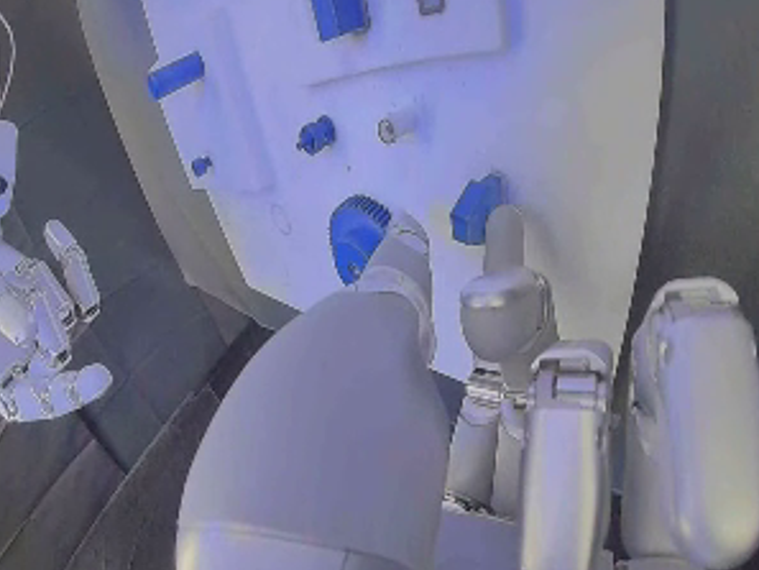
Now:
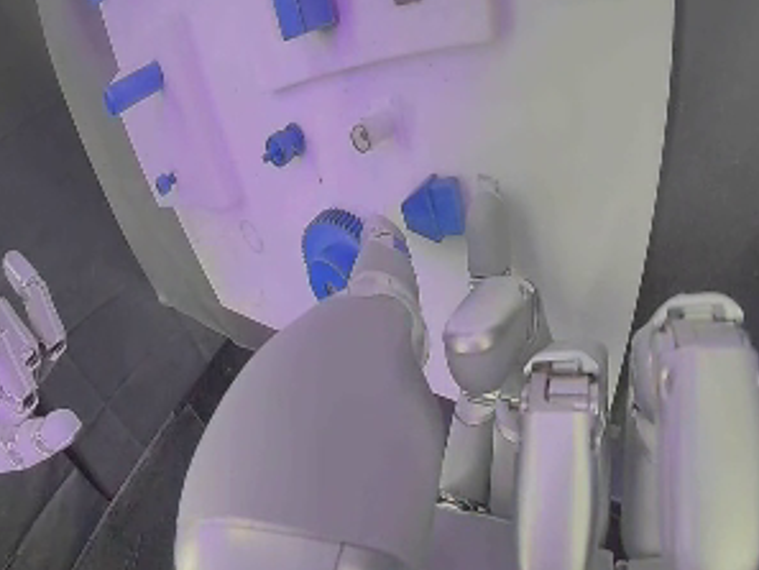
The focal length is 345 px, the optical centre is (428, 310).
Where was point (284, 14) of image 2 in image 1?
[322, 18]
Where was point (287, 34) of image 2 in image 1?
[324, 36]
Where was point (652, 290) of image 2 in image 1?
[649, 282]
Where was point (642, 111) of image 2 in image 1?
[636, 115]
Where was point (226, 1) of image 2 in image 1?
[266, 1]
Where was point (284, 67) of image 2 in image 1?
[319, 65]
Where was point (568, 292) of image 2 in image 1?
[570, 280]
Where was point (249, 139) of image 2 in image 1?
[283, 128]
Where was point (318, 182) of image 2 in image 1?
[346, 170]
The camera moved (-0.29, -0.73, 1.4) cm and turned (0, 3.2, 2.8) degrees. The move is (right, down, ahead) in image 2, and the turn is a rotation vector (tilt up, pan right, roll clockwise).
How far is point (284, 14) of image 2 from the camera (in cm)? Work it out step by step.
Same point in image 1: (322, 18)
Lens distortion: too large to triangulate
Depth ~ 9.2 cm
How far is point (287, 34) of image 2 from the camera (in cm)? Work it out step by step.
Same point in image 1: (324, 36)
Lens distortion: too large to triangulate
Depth ~ 9.6 cm
